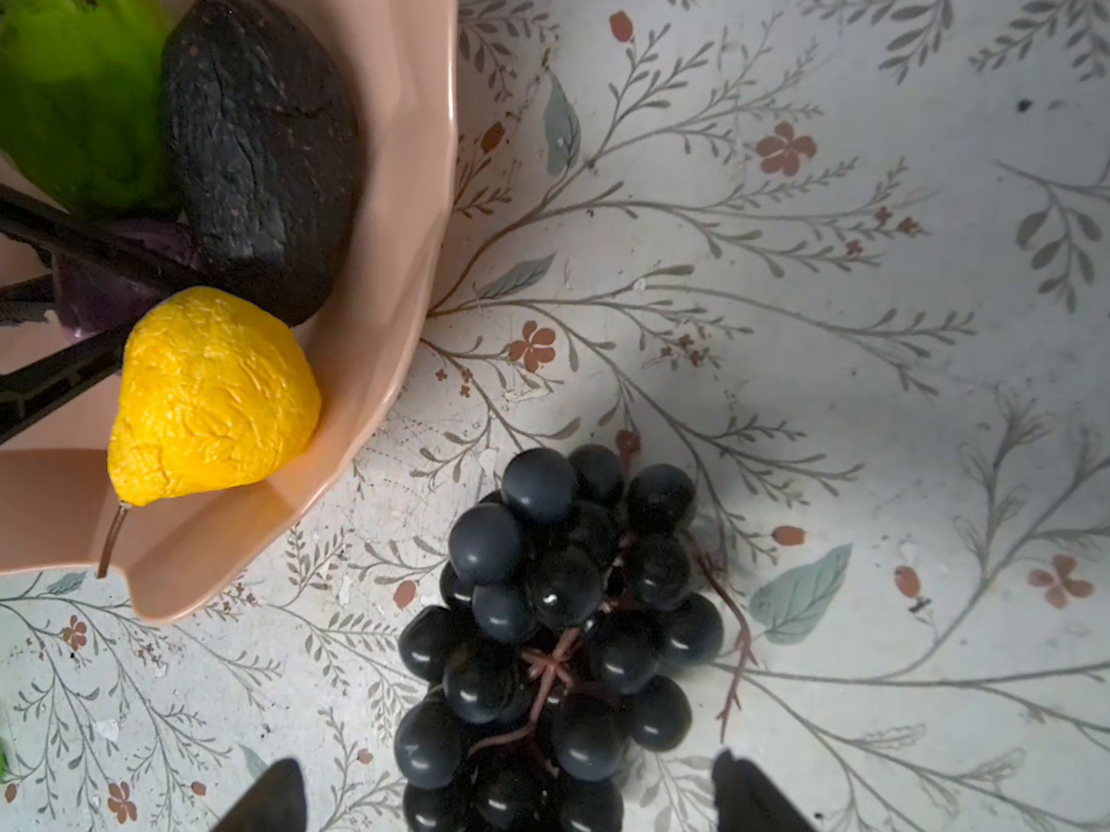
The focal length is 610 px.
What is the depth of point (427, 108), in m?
0.162
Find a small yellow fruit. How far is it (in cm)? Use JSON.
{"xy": [222, 401], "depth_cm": 16.3}
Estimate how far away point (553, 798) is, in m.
0.158
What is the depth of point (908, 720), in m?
0.165
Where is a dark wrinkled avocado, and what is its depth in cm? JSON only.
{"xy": [259, 99], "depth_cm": 17.2}
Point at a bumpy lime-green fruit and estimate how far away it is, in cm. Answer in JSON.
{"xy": [53, 49], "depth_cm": 17.8}
